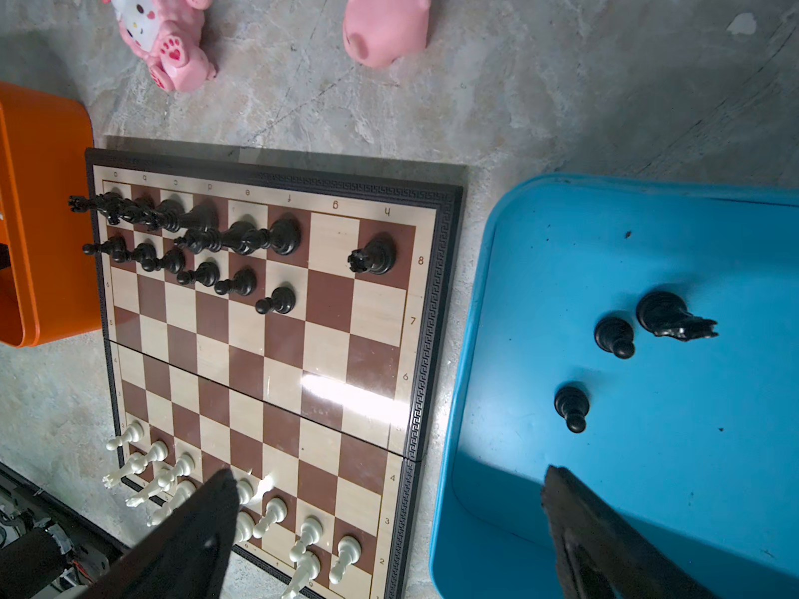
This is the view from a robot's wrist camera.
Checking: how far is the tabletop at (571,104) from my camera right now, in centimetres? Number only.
15.2
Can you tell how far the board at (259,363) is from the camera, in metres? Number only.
0.228
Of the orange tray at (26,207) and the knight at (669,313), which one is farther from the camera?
orange tray
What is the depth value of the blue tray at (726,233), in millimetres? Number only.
138
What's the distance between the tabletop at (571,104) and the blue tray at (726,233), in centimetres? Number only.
8.1
